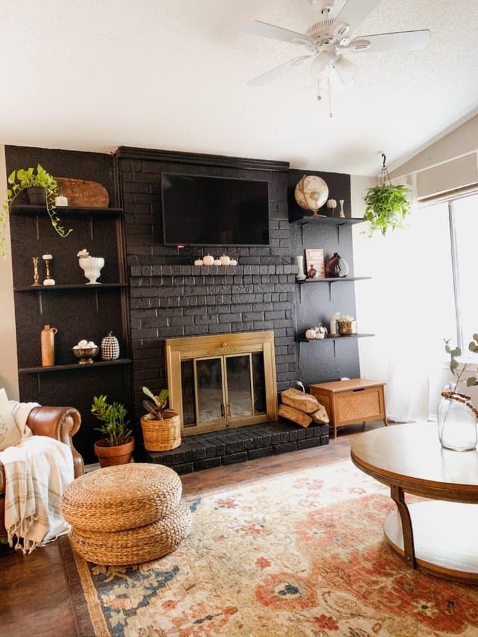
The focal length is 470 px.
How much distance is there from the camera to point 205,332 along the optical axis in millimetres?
3932

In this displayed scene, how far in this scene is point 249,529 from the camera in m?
2.49

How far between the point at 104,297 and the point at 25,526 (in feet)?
5.82

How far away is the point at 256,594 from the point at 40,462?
4.49ft

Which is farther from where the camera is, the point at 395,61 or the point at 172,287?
the point at 172,287

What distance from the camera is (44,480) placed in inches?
100.0

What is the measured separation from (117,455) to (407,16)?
339 cm

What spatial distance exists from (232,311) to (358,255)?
1606 millimetres

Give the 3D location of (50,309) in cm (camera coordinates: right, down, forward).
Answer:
(-143, -7, 353)

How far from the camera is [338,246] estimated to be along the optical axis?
15.4ft

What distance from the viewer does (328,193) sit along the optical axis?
4648mm

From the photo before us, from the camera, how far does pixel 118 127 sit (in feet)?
11.1

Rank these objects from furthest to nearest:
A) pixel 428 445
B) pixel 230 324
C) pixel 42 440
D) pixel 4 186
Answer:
pixel 230 324 > pixel 4 186 > pixel 42 440 > pixel 428 445

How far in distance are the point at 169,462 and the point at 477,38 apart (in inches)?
139

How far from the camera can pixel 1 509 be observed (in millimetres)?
2383

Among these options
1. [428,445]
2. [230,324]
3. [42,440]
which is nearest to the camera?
[428,445]

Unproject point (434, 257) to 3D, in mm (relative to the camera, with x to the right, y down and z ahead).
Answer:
(1852, -582, 4410)

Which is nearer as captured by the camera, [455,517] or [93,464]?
[455,517]

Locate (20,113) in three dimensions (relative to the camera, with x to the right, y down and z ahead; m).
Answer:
(-1.45, -1.36, 3.08)

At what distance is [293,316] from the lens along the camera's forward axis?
4387 mm

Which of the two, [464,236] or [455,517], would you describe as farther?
[464,236]

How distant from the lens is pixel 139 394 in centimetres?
367

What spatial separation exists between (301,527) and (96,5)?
114 inches
